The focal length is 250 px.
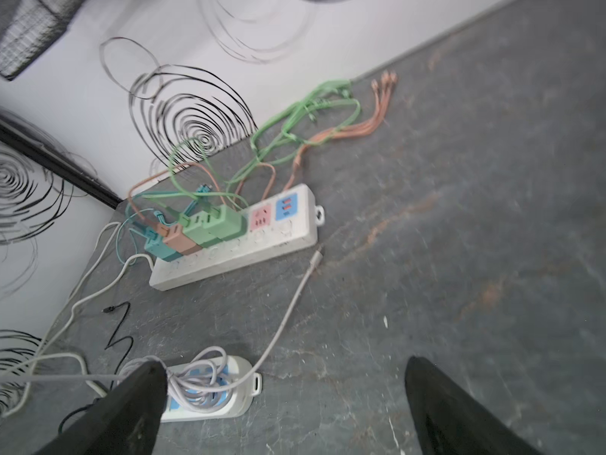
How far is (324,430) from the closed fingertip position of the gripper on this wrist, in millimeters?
172

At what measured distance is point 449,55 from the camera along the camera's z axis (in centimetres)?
37.1

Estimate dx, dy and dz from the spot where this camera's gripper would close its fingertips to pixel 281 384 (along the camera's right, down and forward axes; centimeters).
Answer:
(-1.7, 9.9, 16.4)

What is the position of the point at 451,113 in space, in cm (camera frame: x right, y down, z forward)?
(18.0, -12.9, 32.3)

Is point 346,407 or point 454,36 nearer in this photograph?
point 346,407

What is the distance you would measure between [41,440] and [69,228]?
50.2cm

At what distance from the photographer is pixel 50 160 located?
2.206 feet

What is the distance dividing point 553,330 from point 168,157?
0.773 m

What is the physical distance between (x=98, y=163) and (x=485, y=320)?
0.941m

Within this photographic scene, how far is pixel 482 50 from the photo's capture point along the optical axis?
347mm

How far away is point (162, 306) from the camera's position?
41.3 centimetres

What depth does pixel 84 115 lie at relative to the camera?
596 millimetres

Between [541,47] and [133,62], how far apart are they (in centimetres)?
65.5

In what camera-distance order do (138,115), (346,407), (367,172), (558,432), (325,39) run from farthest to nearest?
(138,115) → (325,39) → (367,172) → (346,407) → (558,432)

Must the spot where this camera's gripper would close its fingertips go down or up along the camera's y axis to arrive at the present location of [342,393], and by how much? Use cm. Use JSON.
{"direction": "down", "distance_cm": 8.7}

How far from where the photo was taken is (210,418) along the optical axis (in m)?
0.259

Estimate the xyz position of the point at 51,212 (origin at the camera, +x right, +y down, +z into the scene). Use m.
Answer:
(-0.704, -0.040, 0.661)

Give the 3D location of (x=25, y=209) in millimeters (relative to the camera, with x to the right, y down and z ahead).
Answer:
(-730, -45, 615)

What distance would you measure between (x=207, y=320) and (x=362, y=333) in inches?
8.54

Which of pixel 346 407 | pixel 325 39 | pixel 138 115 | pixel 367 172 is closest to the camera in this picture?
pixel 346 407

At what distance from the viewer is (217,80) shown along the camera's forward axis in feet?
1.684

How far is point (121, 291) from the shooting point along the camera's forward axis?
0.502 m

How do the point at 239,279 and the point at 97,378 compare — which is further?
the point at 97,378

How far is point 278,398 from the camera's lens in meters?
0.253

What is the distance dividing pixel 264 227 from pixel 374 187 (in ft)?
0.488

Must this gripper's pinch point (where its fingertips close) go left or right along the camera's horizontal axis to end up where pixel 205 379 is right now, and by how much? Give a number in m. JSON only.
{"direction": "left", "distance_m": 0.098}
